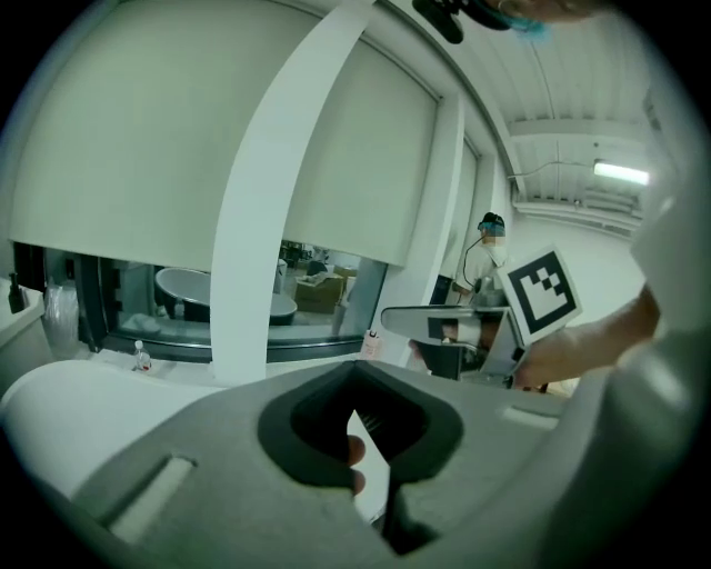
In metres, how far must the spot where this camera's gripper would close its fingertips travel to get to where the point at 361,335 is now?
1.326

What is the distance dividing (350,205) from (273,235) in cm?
42.0

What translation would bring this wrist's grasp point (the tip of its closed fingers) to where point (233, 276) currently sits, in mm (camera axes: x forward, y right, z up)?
(349, -393, 77)

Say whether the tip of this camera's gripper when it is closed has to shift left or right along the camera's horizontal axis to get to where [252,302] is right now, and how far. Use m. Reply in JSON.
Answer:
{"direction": "left", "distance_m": 0.358}

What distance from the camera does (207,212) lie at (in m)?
0.455

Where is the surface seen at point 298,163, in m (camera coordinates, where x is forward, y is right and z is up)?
(0.465, -0.189, 0.394)

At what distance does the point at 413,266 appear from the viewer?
1.038m

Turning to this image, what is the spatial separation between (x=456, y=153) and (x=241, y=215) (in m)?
1.222

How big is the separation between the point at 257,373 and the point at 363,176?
1.024 m

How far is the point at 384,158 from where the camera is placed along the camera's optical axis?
77.9 centimetres

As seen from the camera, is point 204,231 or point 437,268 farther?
point 437,268

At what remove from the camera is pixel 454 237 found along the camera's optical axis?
1.371 meters

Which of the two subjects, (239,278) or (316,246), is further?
(316,246)

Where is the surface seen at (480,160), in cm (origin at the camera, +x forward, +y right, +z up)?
(132.3, 135.0, 134.2)

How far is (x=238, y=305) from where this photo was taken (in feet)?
1.600

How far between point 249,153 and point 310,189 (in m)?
0.297

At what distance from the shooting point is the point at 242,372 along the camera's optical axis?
0.543 meters

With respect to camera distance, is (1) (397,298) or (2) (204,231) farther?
(1) (397,298)

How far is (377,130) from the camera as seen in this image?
70.4 cm

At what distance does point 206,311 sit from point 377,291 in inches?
50.18

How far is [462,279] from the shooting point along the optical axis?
4.846 ft

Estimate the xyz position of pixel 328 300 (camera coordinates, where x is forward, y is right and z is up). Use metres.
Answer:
(2.972, -0.501, -0.304)

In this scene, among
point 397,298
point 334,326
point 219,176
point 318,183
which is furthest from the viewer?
point 334,326

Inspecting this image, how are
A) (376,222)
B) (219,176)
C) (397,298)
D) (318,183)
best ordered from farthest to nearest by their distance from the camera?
(397,298), (376,222), (318,183), (219,176)

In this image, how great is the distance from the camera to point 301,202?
2.110ft

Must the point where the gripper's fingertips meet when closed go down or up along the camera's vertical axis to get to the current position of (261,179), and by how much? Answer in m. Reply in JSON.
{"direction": "up", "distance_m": 0.372}

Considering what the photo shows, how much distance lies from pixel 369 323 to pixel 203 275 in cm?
165.2
